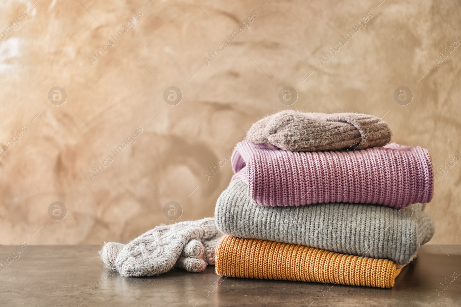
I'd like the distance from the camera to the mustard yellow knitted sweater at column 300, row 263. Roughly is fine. roughly 95 cm
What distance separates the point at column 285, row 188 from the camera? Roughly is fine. roughly 93 cm
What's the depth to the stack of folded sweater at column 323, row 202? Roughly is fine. roughly 95 cm
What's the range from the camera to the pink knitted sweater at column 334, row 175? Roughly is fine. roughly 92 cm
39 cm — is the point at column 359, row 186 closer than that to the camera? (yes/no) no
